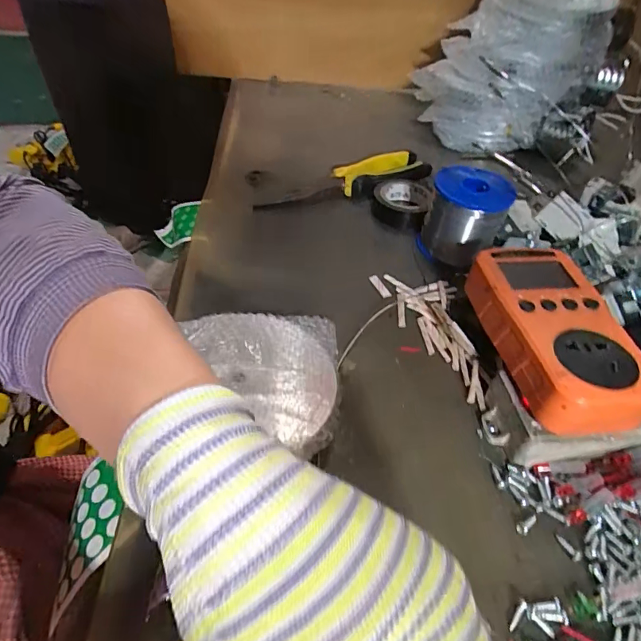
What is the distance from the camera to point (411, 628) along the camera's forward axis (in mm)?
116

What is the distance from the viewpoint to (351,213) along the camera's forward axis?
45.0 cm

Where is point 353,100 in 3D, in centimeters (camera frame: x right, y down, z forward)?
(4.8, -32.1, 65.0)

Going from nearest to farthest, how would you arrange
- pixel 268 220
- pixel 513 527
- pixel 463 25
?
pixel 513 527, pixel 268 220, pixel 463 25

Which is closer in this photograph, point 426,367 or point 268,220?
point 426,367

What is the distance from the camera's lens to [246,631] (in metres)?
0.109

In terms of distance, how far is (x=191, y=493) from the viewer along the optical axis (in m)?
0.126

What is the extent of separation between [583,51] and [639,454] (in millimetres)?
443

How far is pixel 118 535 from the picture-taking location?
228 millimetres

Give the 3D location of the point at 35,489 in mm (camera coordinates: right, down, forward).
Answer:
(-213, 126, 332)

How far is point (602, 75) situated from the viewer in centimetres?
51.5

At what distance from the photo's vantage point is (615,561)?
23.0cm

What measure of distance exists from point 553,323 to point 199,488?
0.712 feet

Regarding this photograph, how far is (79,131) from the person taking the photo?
105.4 centimetres

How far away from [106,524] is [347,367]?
0.168m

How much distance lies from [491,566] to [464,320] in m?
0.173

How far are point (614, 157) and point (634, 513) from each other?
0.494 metres

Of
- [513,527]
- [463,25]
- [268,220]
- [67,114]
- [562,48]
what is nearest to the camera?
[513,527]

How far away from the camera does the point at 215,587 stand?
0.113m

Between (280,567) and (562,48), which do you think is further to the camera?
(562,48)

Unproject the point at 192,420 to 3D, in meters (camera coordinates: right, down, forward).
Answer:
(-0.041, 0.032, 0.141)

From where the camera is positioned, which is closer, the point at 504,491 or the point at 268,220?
the point at 504,491

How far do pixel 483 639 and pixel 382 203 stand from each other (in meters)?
0.380
